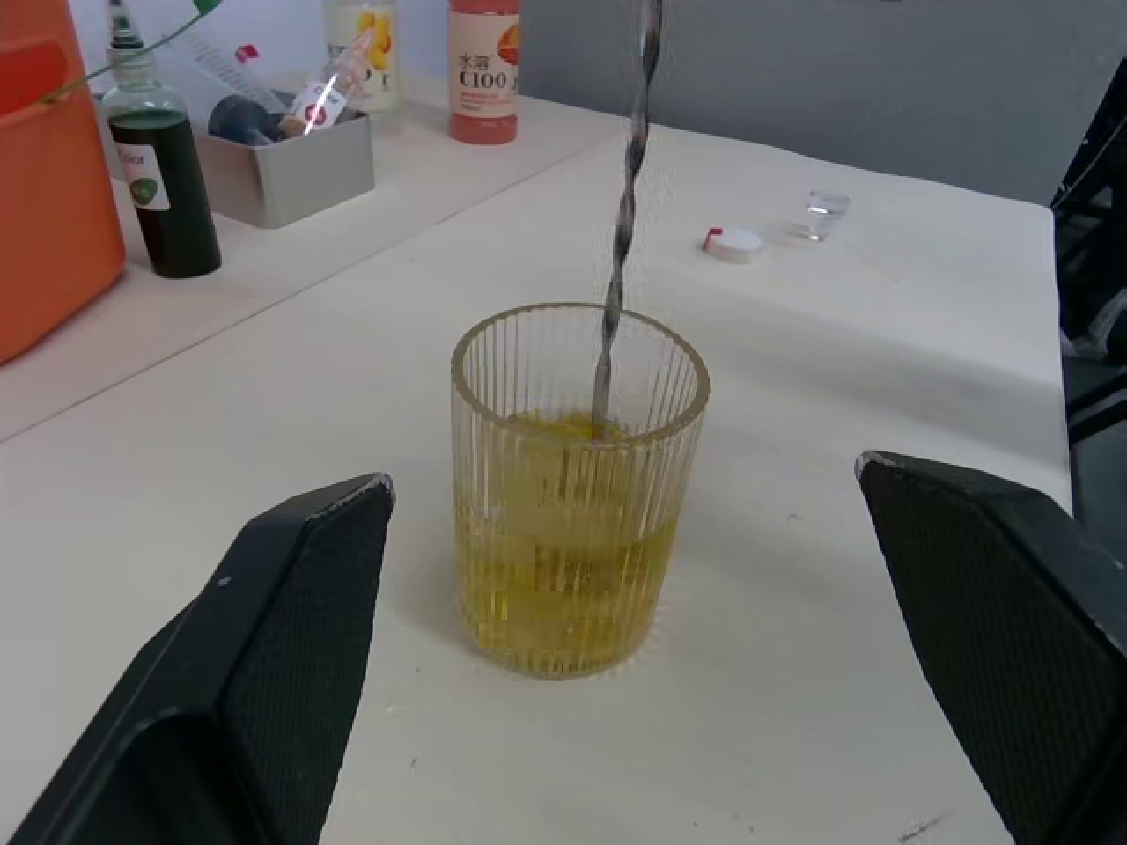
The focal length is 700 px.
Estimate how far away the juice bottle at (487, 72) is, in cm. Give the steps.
Physical size ≈ 5.8 cm
Opposite edges: (449, 72), (516, 72)
Size in pixels = 516 − 449 = 67 px
Distance from the camera = focal length × physical size / size in pixels = 700 × 5.8 / 67 = 60.6 cm
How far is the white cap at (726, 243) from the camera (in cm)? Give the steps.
Physical size ≈ 3.6 cm
Opposite edges: (707, 239), (760, 250)
Size in pixels = √((760 − 707)² + (250 − 239)²) = 54 px
Distance from the camera = focal length × physical size / size in pixels = 700 × 3.6 / 54 = 46.7 cm
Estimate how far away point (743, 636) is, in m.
0.23
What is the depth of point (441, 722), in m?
0.20
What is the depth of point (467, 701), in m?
0.20
